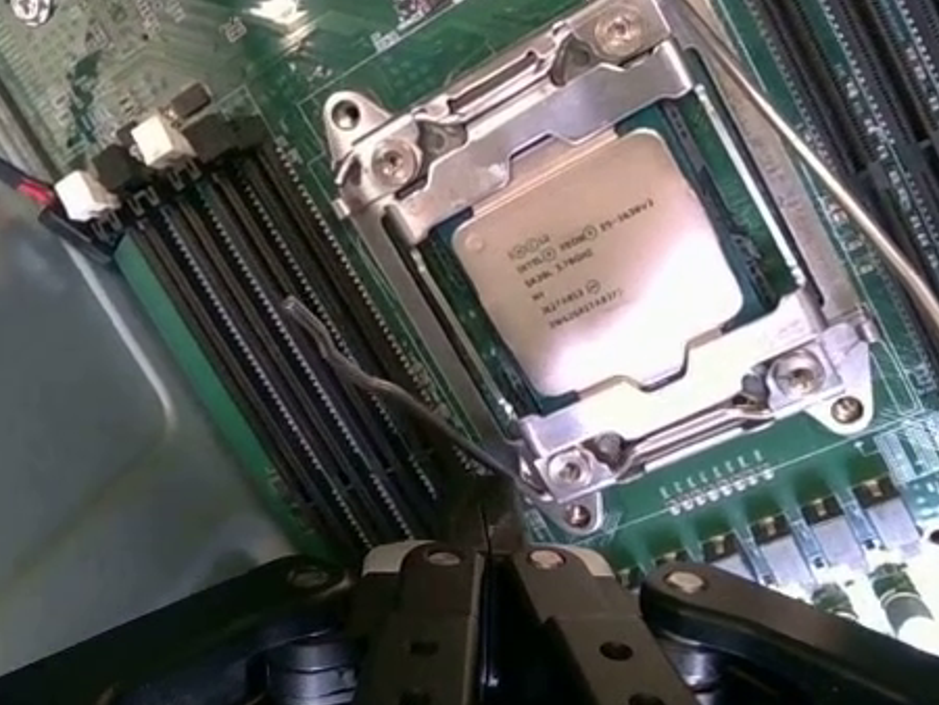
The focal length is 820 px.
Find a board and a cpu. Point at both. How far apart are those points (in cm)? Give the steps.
Board: pixel (161, 23), depth ~ 16.5 cm
Cpu: pixel (614, 265), depth ~ 15.0 cm
Offset in the image plane ~ 10.0 cm
Depth offset = 16.5 - 15.0 = 1.5 cm
Total distance = sqrt(offset in the image plane**2 + depth offset**2) = sqrt(10.0**2 + 1.5**2) = 10.1 cm
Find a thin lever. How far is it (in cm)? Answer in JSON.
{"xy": [405, 399], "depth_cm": 17.3}
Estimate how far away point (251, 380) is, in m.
0.178
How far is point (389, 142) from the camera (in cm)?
15.5
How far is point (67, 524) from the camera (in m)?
0.143
